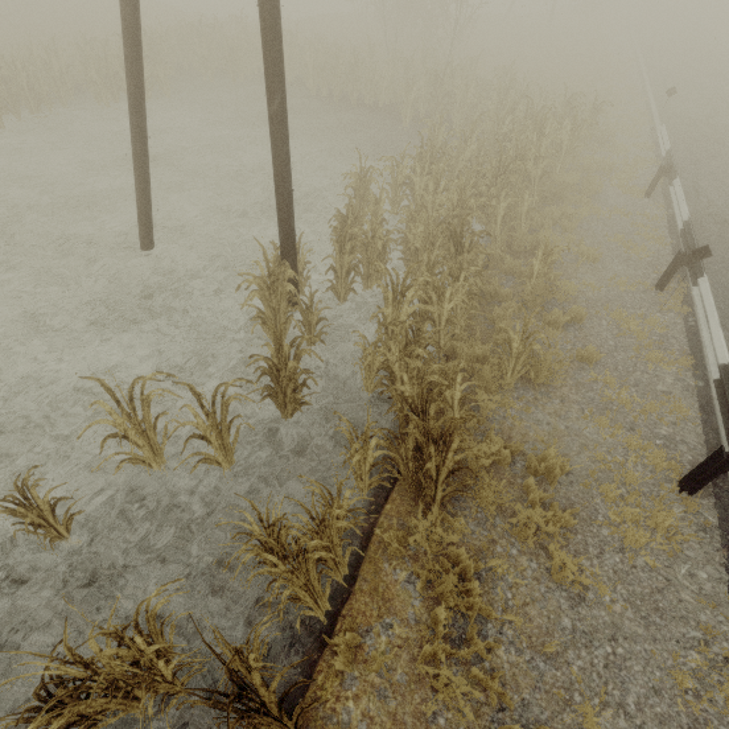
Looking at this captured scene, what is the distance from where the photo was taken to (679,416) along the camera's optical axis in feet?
21.0

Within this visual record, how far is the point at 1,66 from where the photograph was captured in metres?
13.9

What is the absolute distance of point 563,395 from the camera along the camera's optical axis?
666cm

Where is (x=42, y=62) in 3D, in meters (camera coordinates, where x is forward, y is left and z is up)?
(14.33, 11.10, 10.38)

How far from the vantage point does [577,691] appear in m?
3.98

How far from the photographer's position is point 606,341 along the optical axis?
25.2ft

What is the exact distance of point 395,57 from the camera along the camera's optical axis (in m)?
18.1

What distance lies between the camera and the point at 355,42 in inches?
974

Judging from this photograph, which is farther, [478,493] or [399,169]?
[399,169]

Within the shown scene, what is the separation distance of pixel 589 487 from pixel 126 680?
5.38 m

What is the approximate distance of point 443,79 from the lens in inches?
602

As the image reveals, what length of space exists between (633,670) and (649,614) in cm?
63

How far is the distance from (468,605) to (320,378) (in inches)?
157

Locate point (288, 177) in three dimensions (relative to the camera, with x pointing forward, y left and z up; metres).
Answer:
(6.33, 1.15, 2.79)

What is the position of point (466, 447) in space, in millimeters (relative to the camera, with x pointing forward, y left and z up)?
(5311, -1266, -1036)

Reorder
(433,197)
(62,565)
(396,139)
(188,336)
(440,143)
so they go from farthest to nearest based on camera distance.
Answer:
(396,139) → (440,143) → (433,197) → (188,336) → (62,565)

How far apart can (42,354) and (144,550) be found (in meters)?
4.23

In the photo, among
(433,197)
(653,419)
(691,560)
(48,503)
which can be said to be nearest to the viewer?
(48,503)

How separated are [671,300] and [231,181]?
11185mm

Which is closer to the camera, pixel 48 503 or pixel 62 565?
pixel 48 503

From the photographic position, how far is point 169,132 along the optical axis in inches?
565

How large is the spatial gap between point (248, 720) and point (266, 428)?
3772 mm

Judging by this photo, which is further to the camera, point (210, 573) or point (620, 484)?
point (620, 484)
